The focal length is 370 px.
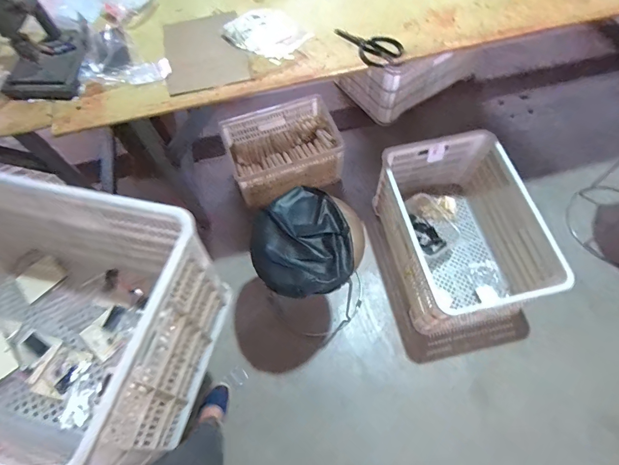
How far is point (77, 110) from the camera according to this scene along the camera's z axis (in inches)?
34.98

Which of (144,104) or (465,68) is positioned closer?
(144,104)

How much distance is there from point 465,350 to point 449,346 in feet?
0.20

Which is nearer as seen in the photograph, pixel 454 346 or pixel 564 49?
pixel 454 346

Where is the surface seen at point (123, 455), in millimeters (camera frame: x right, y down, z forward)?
(-282, 339, 555)

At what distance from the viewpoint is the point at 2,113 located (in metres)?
0.88

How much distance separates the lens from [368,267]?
60.74 inches

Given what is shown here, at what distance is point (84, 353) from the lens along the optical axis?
2.692 ft

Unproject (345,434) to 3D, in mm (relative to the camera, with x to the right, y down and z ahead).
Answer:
(123, 696, 1263)

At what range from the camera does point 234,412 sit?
1.24 meters

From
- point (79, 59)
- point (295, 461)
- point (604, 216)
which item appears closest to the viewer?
point (79, 59)

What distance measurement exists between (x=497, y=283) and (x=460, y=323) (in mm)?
234

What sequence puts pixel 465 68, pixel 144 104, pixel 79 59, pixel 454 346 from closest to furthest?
pixel 144 104 < pixel 79 59 < pixel 454 346 < pixel 465 68

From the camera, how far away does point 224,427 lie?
3.958 ft

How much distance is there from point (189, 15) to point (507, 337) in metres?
1.50

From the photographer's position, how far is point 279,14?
99.5cm

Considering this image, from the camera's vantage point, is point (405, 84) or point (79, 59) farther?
point (405, 84)

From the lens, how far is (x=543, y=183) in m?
1.64

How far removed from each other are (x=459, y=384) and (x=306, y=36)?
1.23 metres

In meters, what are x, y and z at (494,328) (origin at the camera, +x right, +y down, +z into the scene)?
(0.680, 0.352, 1.345)

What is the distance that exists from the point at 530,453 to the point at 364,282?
76.5 cm

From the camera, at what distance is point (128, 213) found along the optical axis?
68.2cm

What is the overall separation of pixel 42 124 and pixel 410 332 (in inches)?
50.72
